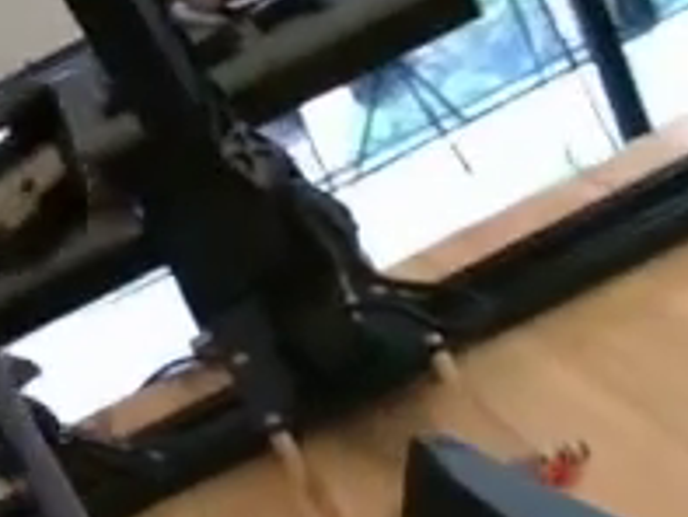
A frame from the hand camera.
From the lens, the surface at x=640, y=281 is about 72.0 centimeters away.
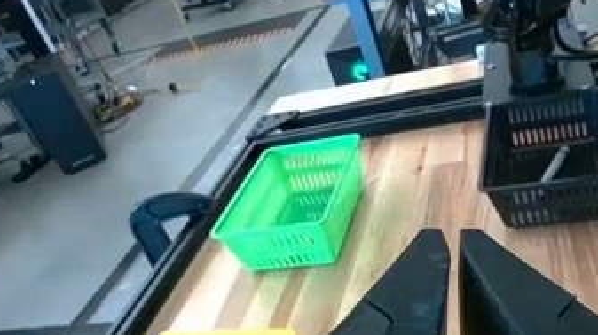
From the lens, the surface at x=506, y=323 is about 6.7 centimeters away.
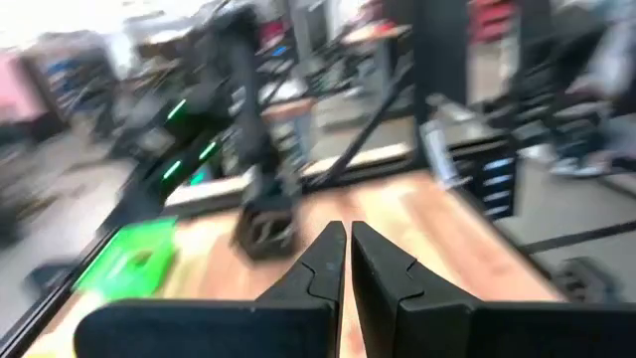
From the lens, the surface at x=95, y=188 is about 366.6 centimeters away.
